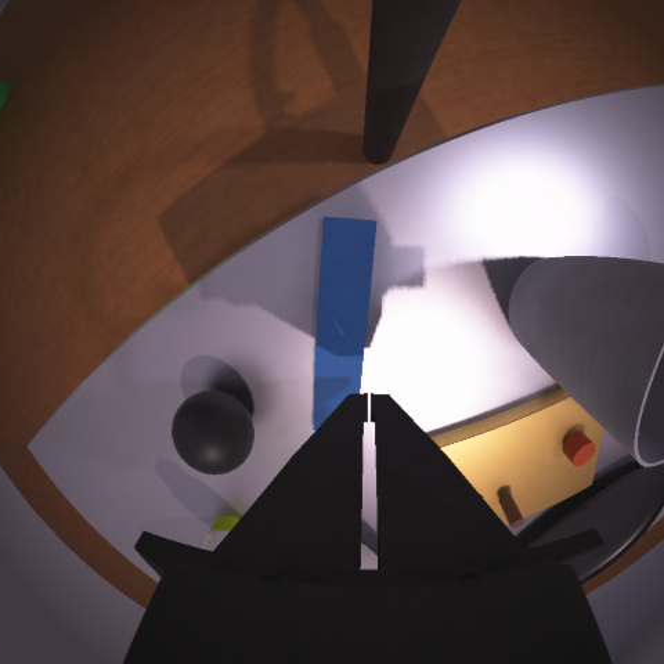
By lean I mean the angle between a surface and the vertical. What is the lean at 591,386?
1°
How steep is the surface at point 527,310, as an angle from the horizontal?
84°
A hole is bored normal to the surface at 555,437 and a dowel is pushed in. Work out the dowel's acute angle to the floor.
90°
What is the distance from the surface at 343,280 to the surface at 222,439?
3 in
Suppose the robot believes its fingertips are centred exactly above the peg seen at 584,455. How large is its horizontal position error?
6 in
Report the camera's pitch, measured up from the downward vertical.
18°
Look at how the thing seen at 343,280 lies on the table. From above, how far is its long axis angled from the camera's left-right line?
86°
